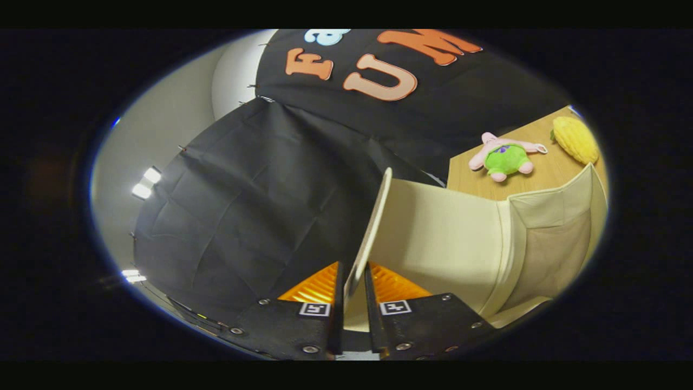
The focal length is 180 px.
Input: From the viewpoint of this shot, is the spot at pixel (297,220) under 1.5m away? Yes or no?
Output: Yes.
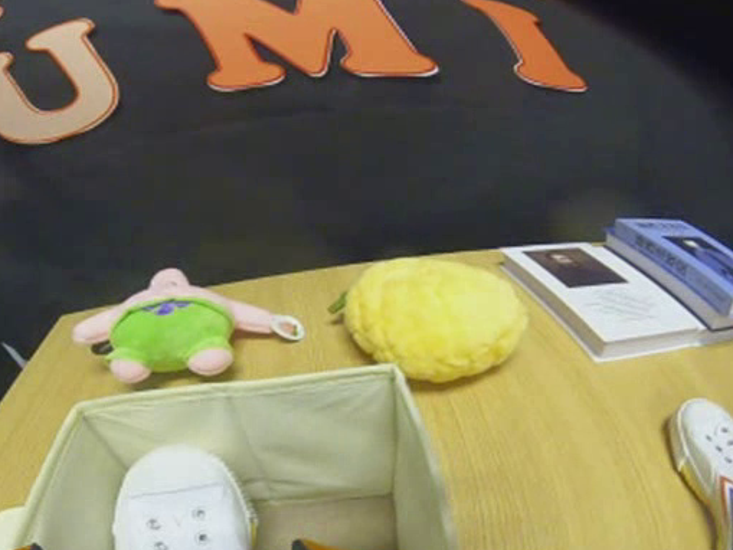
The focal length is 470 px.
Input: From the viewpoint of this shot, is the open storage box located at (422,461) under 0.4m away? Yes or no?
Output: Yes.
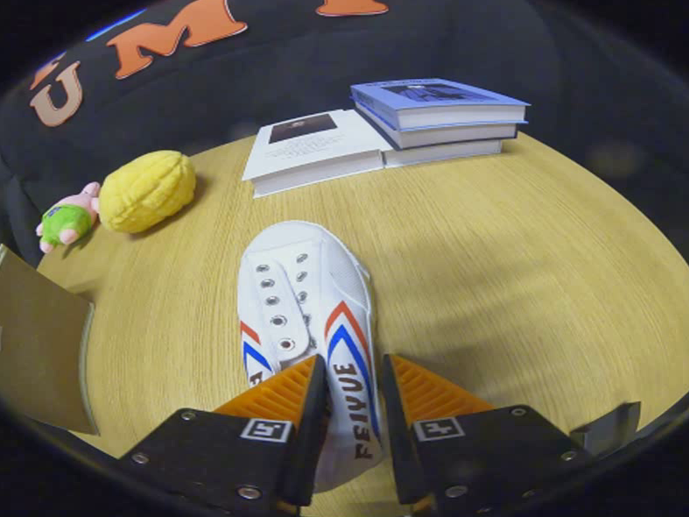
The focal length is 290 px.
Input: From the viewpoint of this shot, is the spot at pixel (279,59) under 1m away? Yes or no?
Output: Yes.
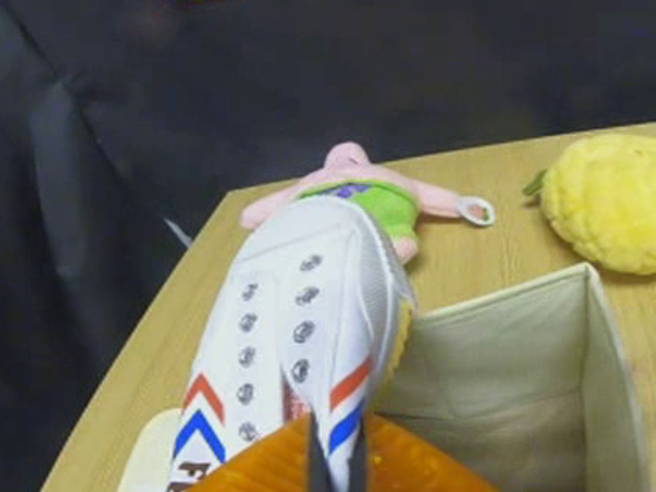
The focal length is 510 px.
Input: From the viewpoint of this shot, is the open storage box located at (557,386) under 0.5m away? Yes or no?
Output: Yes.
